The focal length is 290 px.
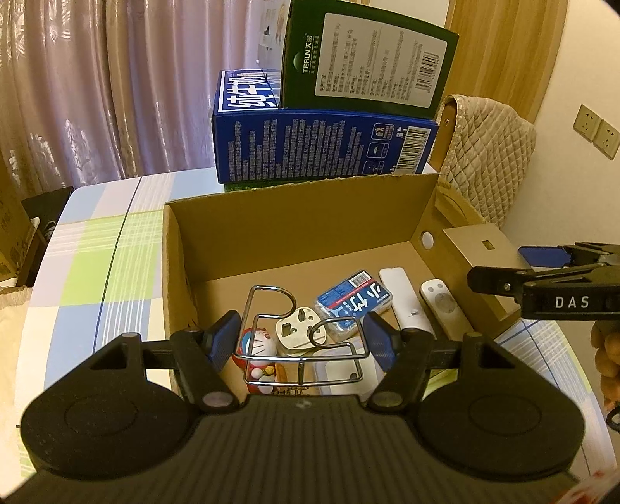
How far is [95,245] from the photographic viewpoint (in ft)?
1.184

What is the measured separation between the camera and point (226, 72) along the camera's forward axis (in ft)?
1.291

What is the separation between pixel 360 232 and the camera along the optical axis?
37.7 cm

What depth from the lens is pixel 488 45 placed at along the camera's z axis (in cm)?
44.2

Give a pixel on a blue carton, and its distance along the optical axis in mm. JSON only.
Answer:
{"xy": [321, 147], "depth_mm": 322}

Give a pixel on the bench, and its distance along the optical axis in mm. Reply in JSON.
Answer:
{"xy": [97, 240], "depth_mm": 368}

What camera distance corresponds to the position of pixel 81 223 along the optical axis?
1.269 ft

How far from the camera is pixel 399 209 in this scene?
0.368 m

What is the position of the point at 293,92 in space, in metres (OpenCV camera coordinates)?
(-0.009, -0.158, 0.269)

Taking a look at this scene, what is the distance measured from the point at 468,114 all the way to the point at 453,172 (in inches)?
6.01

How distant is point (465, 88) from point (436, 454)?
72.0 cm

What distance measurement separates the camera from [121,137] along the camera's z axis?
3.472 ft

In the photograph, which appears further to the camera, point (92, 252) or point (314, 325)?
point (92, 252)

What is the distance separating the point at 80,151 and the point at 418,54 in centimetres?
147.8

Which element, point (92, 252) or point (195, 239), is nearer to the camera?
point (195, 239)

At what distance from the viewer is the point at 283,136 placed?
0.301 m

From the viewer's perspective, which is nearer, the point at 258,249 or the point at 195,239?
the point at 195,239

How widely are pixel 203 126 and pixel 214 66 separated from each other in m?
0.293

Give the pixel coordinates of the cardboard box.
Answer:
(186,248)

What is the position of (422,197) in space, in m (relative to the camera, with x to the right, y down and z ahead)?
(0.162, -0.066, 0.366)
